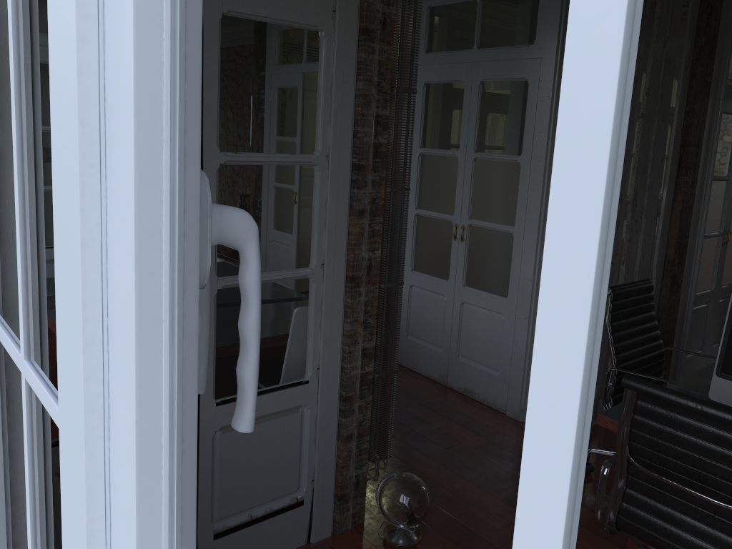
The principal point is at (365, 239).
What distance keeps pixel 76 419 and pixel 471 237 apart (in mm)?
3803

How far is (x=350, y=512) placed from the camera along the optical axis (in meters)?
2.75

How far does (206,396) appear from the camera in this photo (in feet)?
7.30

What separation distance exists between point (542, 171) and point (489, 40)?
3.02ft

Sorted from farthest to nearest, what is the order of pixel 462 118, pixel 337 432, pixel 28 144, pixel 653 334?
pixel 462 118 > pixel 653 334 > pixel 337 432 > pixel 28 144

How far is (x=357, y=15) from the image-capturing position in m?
2.35

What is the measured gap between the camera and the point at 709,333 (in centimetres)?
481

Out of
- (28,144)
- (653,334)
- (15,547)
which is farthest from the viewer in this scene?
(653,334)

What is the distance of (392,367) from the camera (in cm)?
273

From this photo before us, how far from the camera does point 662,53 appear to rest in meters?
3.70

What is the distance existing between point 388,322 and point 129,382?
7.53ft

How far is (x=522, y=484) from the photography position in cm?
19

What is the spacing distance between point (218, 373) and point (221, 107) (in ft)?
3.05

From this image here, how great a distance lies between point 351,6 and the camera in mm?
2326

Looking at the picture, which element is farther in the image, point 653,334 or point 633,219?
point 633,219

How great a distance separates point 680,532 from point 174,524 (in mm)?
2024

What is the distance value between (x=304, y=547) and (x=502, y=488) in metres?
1.08

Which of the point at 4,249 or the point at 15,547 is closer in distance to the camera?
the point at 4,249

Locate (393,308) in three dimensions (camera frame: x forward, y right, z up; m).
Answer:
(2.67, 0.12, -0.29)

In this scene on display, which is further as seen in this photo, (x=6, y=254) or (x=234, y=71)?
(x=234, y=71)

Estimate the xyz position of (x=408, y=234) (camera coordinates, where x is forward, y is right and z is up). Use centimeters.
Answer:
(458, 31, 4)

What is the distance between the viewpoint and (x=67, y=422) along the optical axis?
1.54 ft

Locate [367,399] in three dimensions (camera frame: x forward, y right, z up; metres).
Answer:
(2.70, 0.00, -0.68)
